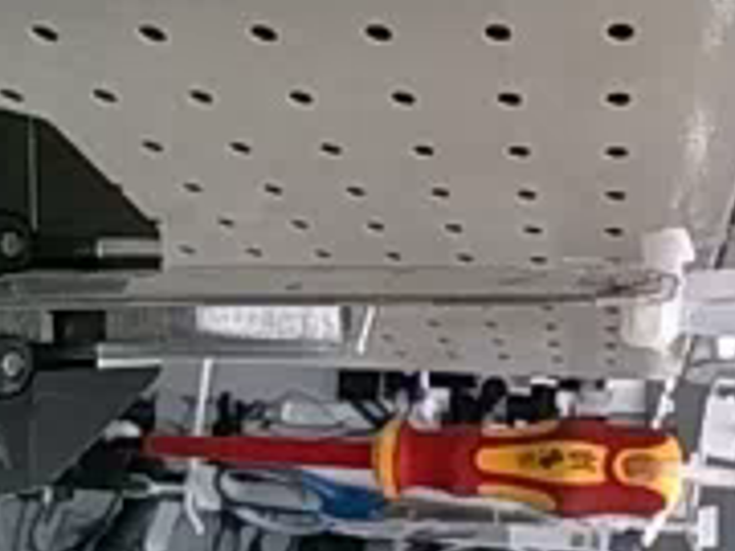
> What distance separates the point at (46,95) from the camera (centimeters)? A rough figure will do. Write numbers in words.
Twenty-seven centimetres.
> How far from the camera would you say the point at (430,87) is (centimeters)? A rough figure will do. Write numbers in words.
Twenty-four centimetres.
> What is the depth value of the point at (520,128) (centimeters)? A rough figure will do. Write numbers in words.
Twenty-five centimetres.
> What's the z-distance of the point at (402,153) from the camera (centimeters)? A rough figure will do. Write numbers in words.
Twenty-seven centimetres.
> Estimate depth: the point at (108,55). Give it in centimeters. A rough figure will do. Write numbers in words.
Twenty-five centimetres.
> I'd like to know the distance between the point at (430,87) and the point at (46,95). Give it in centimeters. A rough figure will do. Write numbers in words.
Eleven centimetres.
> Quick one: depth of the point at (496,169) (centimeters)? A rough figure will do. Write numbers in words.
Twenty-eight centimetres.
